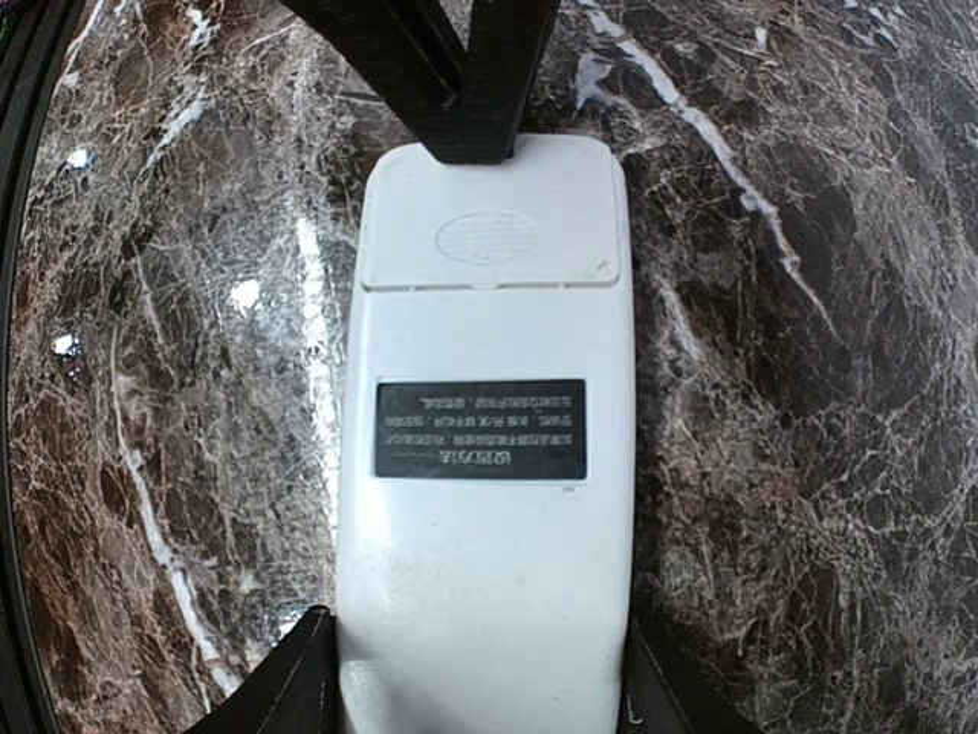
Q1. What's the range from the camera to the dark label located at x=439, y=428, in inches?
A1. 3.5 in.

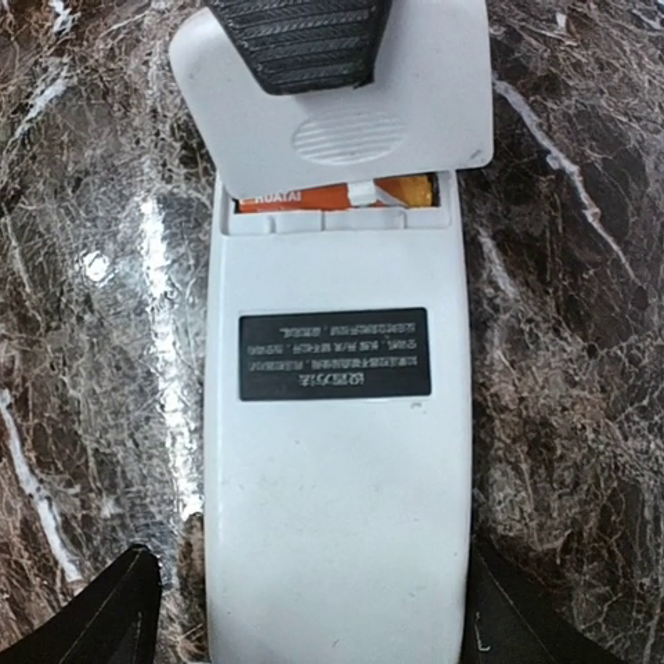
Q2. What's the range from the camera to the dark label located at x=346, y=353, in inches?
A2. 3.5 in.

